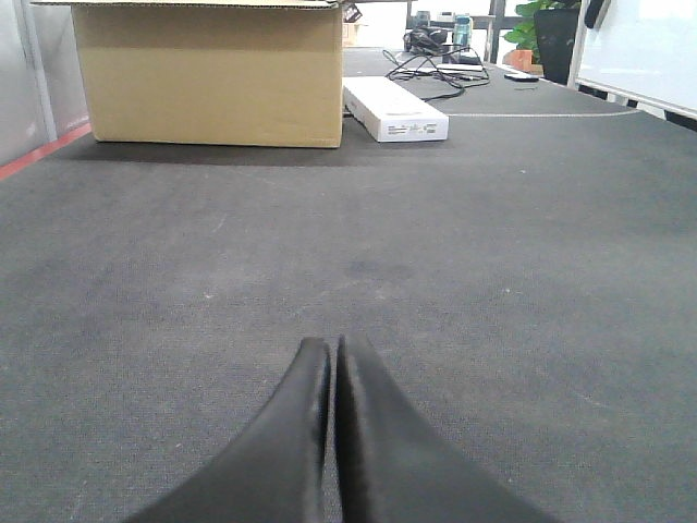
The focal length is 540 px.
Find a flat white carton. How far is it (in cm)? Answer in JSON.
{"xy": [394, 108], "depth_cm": 112.2}
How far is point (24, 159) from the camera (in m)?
1.016
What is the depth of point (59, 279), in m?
0.517
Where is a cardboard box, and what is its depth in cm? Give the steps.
Pixel: (212, 76)
Edges: (82, 74), (342, 74)
Size in the image = 342 - 82 = 260 px
True size: about 45.1 cm
Distance = focal length * true size / size in the image = 540 * 45.1 / 260 = 93.7 cm
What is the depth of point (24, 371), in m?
0.391
